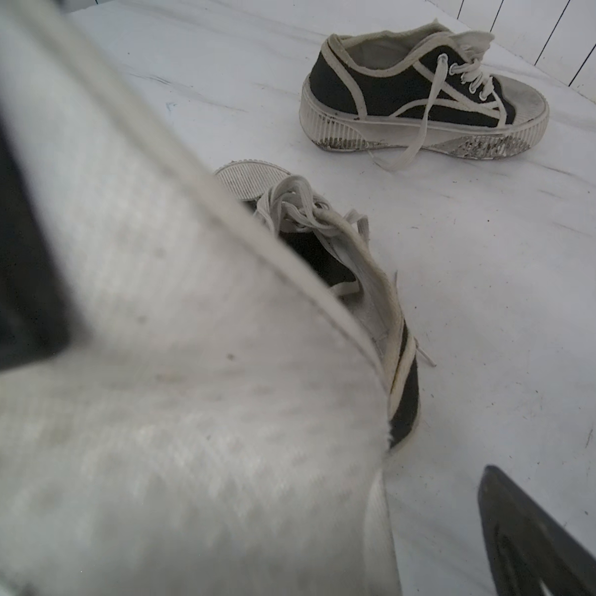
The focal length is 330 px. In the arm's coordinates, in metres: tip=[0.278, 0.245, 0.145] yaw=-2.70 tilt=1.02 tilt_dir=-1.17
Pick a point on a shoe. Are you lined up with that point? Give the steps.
Shoe: at (395, 90)
Going straight down, the gripper lands at: (312, 504)
Offset right in the image ≈ 0.059 m
Offset up in the image ≈ 0.286 m
Image right, in the arm's axes = (cos(yaw), sin(yaw)) = (cos(-2.70), sin(-2.70)) = (-0.904, -0.427)
Image up, in the arm's axes = (-sin(yaw), cos(yaw)) = (0.427, -0.904)
Move = offset right * image right + offset up * image up = 0.059 * (-0.904, -0.427) + 0.286 * (0.427, -0.904) = (0.069, -0.284) m
New position = tip + move = (0.278, 0.245) + (0.069, -0.284) = (0.347, -0.039) m
Distance to move = sqrt(0.069^2 + (-0.284)^2) = 0.292 m
Lined up (within 0.02 m)? 0.292 >= 0.02, so no
